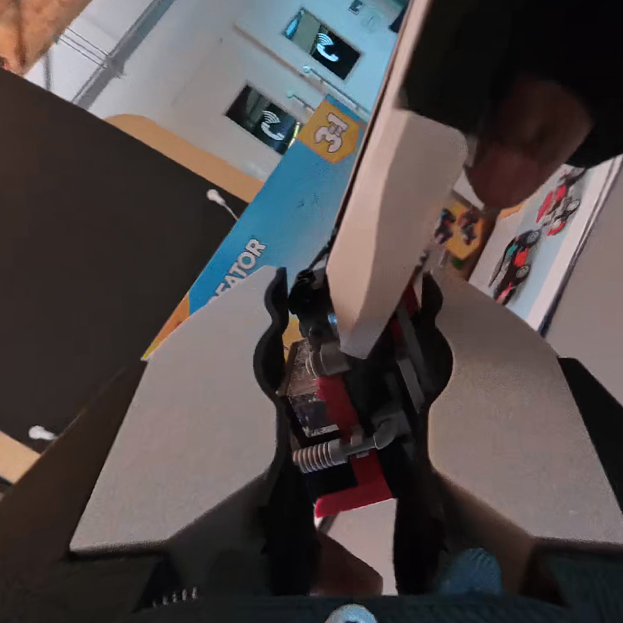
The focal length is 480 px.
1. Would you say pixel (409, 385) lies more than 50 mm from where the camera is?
Yes.
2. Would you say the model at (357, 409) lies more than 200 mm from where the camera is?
No.
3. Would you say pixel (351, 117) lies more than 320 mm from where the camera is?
Yes.
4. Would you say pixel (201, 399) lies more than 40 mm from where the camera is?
Yes.
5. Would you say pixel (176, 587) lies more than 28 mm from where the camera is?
Yes.
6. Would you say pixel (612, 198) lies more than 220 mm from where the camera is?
Yes.
